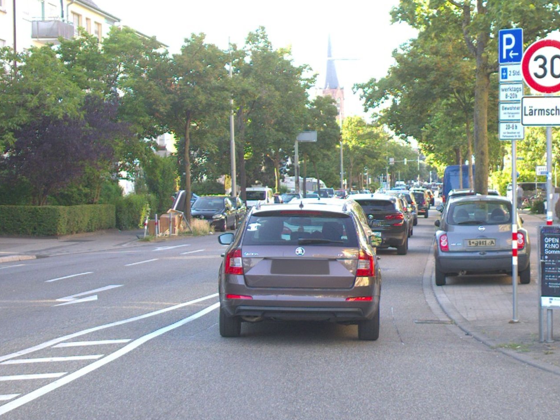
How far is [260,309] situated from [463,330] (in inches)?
157

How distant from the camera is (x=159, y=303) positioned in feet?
70.3

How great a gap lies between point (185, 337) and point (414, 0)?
17.8 meters

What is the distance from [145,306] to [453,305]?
4433 mm

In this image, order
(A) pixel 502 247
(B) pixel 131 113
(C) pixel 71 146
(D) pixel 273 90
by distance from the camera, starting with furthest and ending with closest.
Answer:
(D) pixel 273 90
(B) pixel 131 113
(C) pixel 71 146
(A) pixel 502 247

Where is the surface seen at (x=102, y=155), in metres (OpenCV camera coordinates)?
(-6.19, -1.87, 52.77)

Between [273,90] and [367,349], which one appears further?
[273,90]

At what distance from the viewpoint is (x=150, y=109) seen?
5824 centimetres

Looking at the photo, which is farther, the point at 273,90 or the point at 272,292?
the point at 273,90

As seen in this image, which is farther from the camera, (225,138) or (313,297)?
(225,138)

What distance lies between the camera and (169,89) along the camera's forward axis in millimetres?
57908

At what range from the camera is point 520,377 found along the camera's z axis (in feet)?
44.4

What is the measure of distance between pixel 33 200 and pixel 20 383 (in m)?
49.6

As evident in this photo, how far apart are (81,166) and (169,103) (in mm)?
5858

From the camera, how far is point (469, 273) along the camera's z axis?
84.7 ft

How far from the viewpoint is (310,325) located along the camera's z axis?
50.4 ft

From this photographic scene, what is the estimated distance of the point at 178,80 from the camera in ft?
203

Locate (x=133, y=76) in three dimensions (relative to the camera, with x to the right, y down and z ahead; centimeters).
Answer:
(-607, -550, 6288)

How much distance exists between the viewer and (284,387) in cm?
1258

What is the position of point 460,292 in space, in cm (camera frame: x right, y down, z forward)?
(292, 133, 2446)

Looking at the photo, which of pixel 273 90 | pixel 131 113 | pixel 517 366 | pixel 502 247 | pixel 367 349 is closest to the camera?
pixel 517 366

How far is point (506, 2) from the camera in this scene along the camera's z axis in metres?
28.0

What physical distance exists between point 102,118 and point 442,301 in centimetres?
3383
